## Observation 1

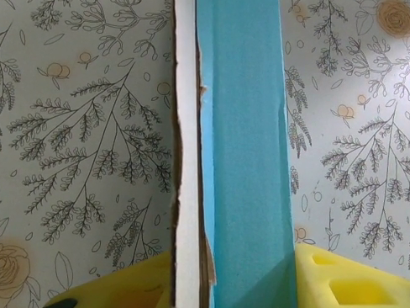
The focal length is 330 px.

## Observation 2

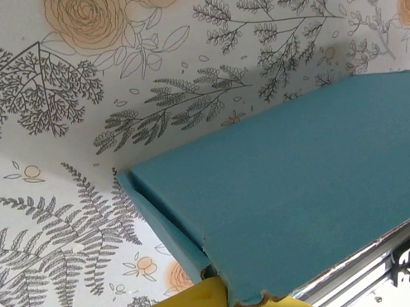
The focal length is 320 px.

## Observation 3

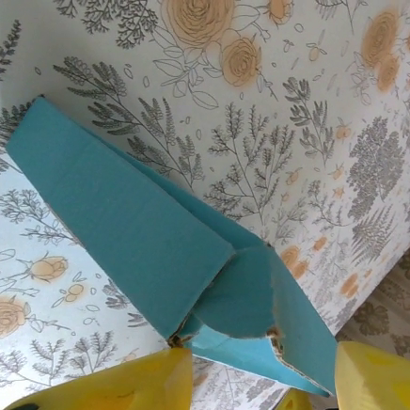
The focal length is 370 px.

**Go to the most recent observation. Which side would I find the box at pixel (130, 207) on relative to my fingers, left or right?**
left

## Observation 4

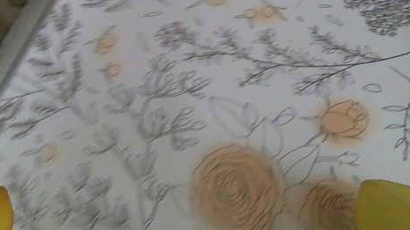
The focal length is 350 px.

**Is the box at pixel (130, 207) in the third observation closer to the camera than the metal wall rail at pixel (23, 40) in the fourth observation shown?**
yes

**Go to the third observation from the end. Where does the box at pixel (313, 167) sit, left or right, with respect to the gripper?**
right

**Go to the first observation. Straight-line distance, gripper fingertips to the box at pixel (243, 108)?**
0.044 m

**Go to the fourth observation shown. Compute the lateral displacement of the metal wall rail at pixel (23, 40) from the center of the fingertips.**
left by 0.102 m

